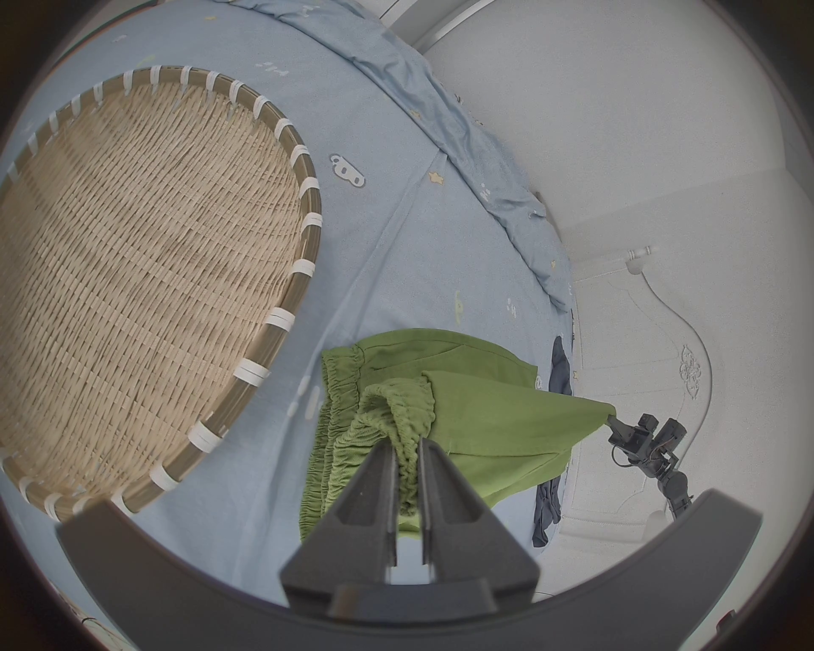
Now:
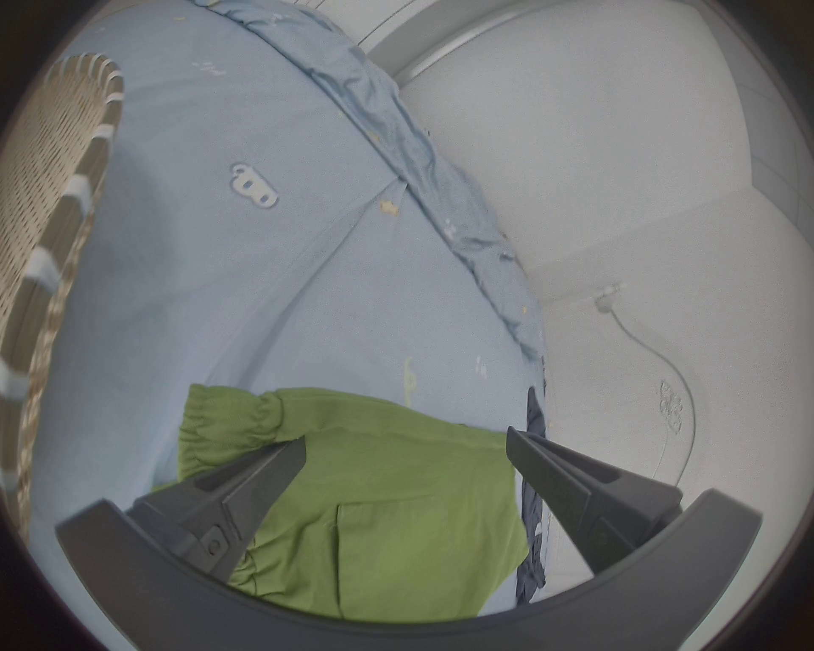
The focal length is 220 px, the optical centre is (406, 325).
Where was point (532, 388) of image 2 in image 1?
[559, 337]
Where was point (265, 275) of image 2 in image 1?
[370, 232]
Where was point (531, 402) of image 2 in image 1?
[557, 349]
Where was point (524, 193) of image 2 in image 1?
[557, 150]
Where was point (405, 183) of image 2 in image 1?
[445, 155]
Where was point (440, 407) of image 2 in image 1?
[480, 330]
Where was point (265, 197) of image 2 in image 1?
[357, 179]
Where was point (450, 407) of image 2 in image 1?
[487, 332]
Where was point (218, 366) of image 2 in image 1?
[354, 285]
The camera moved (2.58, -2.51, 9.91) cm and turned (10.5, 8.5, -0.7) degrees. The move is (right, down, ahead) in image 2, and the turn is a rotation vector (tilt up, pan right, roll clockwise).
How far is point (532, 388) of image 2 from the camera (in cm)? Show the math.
Same point in image 1: (559, 337)
Lens distortion: too large to triangulate
Depth by eye ≈ 67.5 cm
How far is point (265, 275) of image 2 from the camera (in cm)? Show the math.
Same point in image 1: (370, 232)
Lens distortion: too large to triangulate
Depth by eye ≈ 13.5 cm
